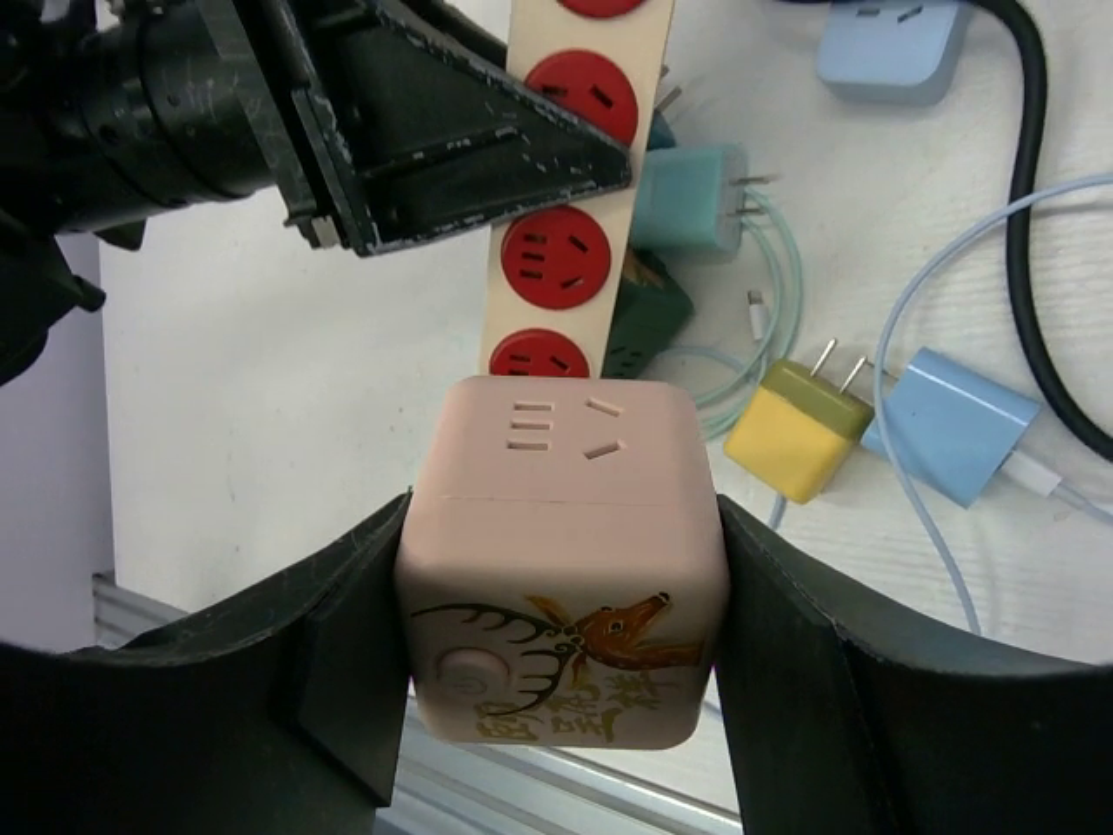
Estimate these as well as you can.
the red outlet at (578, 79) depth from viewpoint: 0.20 m
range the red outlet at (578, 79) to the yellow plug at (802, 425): 0.14 m
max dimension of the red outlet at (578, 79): 0.03 m
